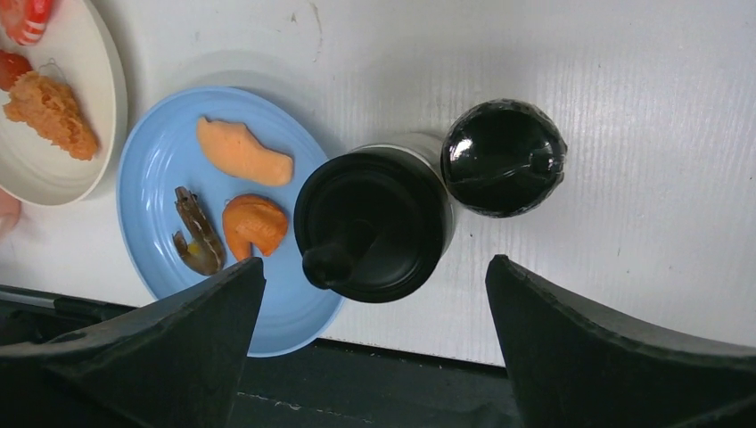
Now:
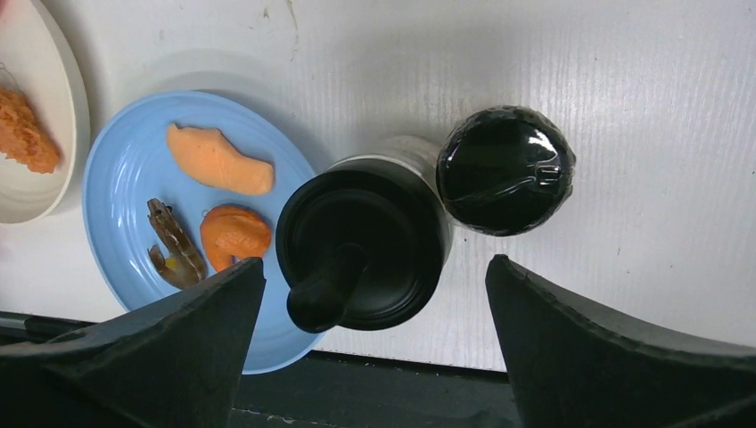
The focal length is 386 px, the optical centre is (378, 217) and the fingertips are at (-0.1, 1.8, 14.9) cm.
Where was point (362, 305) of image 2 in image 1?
[368, 278]
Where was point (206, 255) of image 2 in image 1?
[226, 241]
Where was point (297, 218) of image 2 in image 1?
[314, 196]
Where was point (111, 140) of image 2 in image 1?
[146, 131]
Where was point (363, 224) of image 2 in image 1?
[372, 202]
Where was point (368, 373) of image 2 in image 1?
[373, 363]
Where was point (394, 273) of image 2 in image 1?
[399, 249]
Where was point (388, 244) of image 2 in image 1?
[394, 222]
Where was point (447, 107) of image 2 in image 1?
[457, 108]
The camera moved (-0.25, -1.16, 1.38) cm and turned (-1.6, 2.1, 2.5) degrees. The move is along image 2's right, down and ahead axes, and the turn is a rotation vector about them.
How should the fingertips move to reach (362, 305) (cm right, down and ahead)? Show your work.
Same point in image 1: (368, 278)
Lens distortion: small
Corrected for the turn = (368, 278) rotated by (1.6, -2.1, -2.5) degrees = (356, 268)
Parallax in y = 268 - 305 = -37 px
Pixels from centre = 268 - 217 = 51 px
Depth = (focal length × move down - pixels from centre × move ahead) / parallax = (386 × (-1.16) - 51 × 1.38) / (-37) = (-447.76 - 70.38) / (-37) = -518.14 / (-37) = 14.0 cm
Right of the camera = (x - centre x) × depth / focal length = (362 - 378) × 14.0 / 386 = -0.6 cm
Down from the camera = (y - centre y) × depth / focal length = (305 - 217) × 14.0 / 386 = 3.2 cm
From the fingertips = (right, down, depth) - fingertips = (-0.6, 3.2, 14.0) - (-0.1, 1.8, 14.9) = (-0.5, 1.4, -0.9) cm
Is that point where the fingertips would close? yes
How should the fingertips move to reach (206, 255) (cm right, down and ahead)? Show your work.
Same point in image 1: (226, 241)
Lens distortion: small
Corrected for the turn = (226, 241) rotated by (1.6, -2.1, -2.5) degrees = (211, 237)
Parallax in y = 237 - 255 = -18 px
Pixels from centre = 237 - 217 = 20 px
Depth = (focal length × move down - pixels from centre × move ahead) / parallax = (386 × (-1.16) - 20 × 1.38) / (-18) = (-447.76 - 27.6) / (-18) = -475.36 / (-18) = 26.4 cm
Right of the camera = (x - centre x) × depth / focal length = (206 - 378) × 26.4 / 386 = -11.8 cm
Down from the camera = (y - centre y) × depth / focal length = (255 - 217) × 26.4 / 386 = 2.6 cm
From the fingertips = (right, down, depth) - fingertips = (-11.8, 2.6, 26.4) - (-0.1, 1.8, 14.9) = (-11.7, 0.8, 11.5) cm
Is that point where the fingertips would close? no
